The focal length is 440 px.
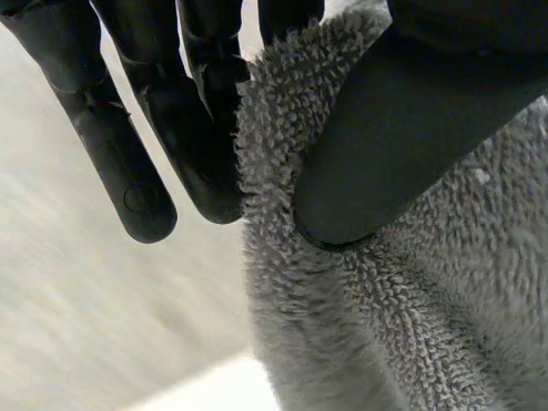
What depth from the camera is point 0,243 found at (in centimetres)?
51.3

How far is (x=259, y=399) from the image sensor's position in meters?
0.54

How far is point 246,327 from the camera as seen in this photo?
2.097 ft

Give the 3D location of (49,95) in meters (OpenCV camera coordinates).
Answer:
(-0.281, -0.137, 0.549)

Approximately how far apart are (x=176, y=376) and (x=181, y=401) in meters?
0.03

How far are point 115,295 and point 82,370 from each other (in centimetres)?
10.2

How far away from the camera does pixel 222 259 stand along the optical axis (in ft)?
2.07

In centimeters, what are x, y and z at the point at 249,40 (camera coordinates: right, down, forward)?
(-3.8, -24.9, 66.9)

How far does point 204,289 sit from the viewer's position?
2.022 feet

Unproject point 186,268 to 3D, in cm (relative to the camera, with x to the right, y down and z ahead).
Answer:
(-12.2, 8.9, 60.8)

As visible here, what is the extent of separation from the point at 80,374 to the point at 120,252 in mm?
163

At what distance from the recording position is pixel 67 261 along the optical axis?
54.3 centimetres

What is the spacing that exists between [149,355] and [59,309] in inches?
5.11

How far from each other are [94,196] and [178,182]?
0.361 feet

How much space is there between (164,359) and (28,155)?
0.32m

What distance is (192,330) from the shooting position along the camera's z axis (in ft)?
1.98

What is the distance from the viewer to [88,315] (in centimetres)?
54.9

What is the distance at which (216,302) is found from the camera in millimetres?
622
